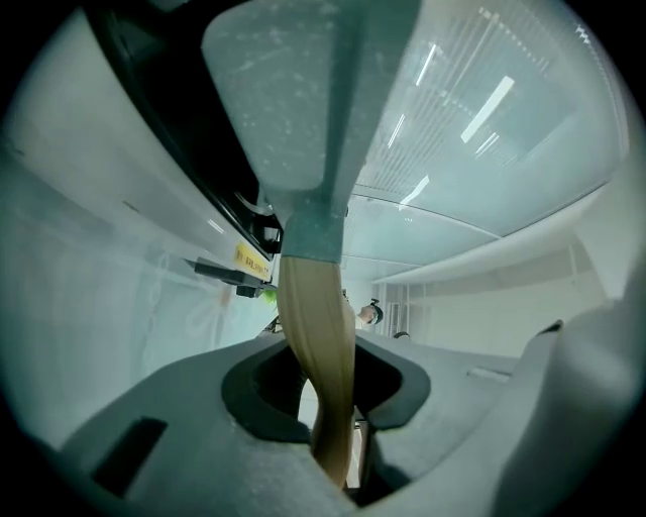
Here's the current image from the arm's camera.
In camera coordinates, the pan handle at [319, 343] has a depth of 65 millimetres.
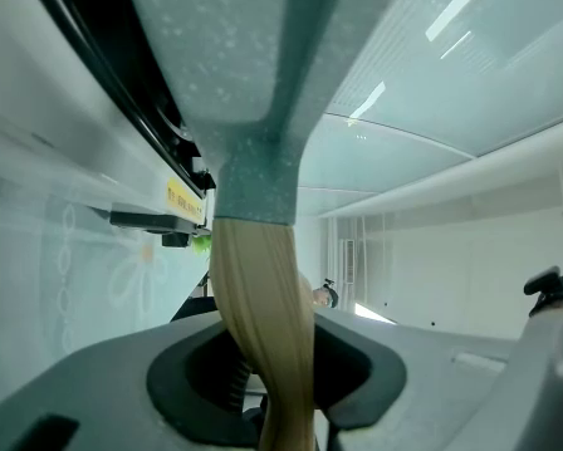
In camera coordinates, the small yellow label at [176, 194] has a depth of 100 millimetres.
